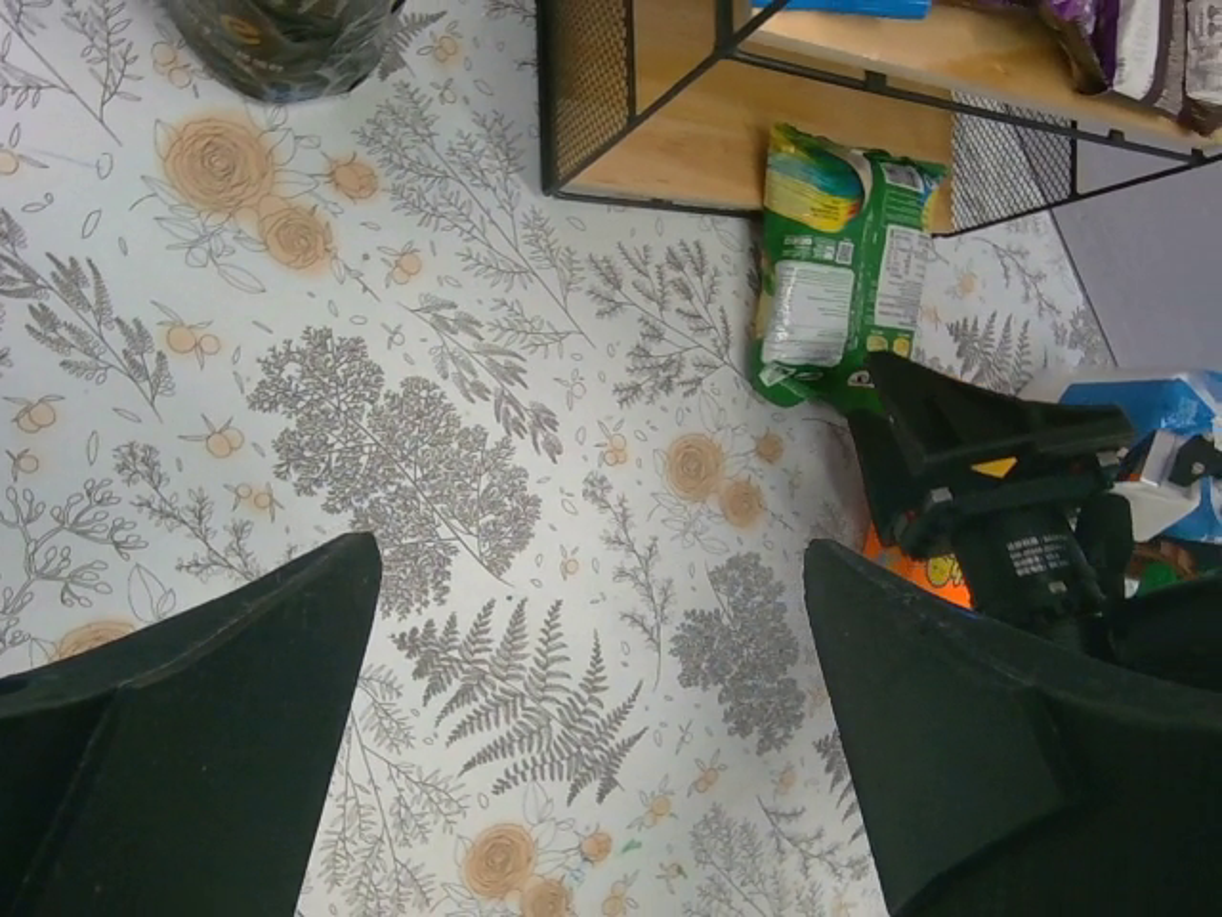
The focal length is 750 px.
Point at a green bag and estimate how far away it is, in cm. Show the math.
Pixel: (846, 211)
Edge pixels: (812, 395), (858, 151)
Apparent size = √((858 - 812)² + (395 - 151)²) = 248 px
Actual size ≈ 14.2 cm
Depth = focal length · actual size / apparent size = 750 · 14.2 / 248 = 42.9 cm
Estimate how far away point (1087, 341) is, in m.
0.594
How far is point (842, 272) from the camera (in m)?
0.435
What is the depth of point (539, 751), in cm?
40.1
